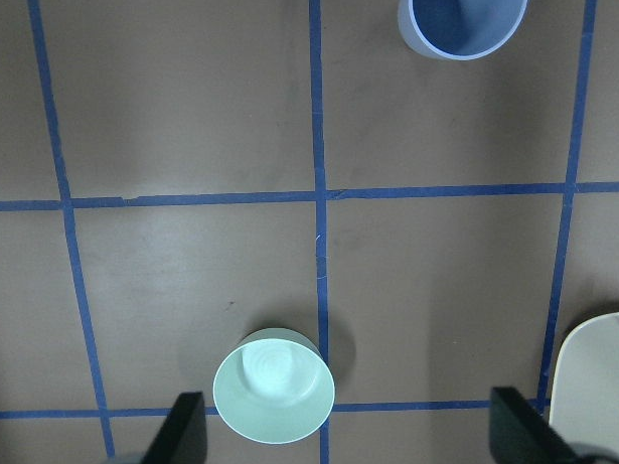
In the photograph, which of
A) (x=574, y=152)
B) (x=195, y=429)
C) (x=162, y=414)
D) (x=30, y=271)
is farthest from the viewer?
(x=162, y=414)

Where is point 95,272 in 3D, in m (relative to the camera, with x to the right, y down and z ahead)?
(-0.215, 0.040, 0.470)

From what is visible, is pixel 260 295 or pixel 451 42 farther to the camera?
pixel 260 295

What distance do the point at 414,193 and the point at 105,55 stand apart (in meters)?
0.30

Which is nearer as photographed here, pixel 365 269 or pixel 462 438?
pixel 365 269

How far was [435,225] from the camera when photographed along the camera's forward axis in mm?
452

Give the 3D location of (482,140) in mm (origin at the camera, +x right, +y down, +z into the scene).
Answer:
(158, -84, 427)

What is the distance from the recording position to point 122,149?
1.426ft

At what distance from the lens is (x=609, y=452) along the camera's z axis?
1.676ft

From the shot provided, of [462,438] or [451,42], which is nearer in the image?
[451,42]

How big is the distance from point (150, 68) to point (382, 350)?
0.35 m

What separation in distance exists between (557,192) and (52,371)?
0.55 metres

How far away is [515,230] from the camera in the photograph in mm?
452

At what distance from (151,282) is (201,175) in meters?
0.12

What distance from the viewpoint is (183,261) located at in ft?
1.53

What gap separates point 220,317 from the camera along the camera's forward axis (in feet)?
1.58

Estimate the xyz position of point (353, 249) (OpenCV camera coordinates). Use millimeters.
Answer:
(43, 17, 459)

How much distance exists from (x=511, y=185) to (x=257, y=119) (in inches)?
9.64

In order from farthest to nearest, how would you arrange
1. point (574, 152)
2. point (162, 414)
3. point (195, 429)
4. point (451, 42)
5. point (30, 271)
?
point (162, 414) → point (30, 271) → point (574, 152) → point (451, 42) → point (195, 429)

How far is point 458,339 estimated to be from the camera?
48.7cm

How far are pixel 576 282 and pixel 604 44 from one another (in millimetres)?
223

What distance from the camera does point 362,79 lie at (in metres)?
0.41

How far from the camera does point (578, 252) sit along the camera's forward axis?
1.502 feet
